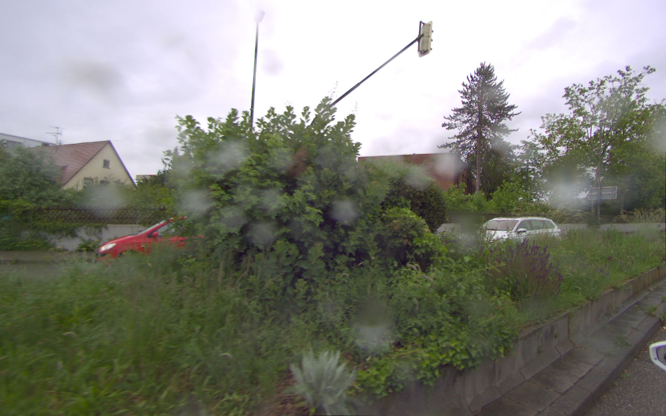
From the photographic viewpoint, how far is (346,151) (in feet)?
12.2

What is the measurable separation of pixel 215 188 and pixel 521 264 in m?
3.18

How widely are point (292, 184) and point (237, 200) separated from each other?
2.27 ft

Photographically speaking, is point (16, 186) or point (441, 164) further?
point (441, 164)

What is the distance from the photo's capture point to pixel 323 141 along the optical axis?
389 centimetres

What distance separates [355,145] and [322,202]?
0.98m

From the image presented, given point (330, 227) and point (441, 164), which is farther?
point (441, 164)

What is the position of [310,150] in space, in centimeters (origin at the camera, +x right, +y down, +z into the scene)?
(-26, -59, 349)

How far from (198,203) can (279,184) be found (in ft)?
2.59

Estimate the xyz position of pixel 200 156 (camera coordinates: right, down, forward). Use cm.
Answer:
(-132, -51, 334)

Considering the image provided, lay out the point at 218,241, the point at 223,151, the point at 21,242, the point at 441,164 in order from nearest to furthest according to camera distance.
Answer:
the point at 218,241 → the point at 223,151 → the point at 21,242 → the point at 441,164

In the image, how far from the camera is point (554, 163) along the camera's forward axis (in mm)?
42233

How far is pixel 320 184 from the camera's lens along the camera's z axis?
347cm

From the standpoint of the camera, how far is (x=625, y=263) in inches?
242

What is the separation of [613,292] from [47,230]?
17.6 m

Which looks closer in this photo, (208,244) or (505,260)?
(208,244)

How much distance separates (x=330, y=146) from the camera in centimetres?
372

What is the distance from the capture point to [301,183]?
3.47 meters

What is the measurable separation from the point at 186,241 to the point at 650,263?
29.8ft

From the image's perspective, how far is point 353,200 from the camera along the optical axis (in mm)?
3726

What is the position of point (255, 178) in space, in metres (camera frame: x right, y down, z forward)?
(-0.78, -0.30, 3.32)

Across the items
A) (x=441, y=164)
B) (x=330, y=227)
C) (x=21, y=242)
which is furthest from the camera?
(x=441, y=164)

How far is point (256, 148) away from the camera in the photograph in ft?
12.2
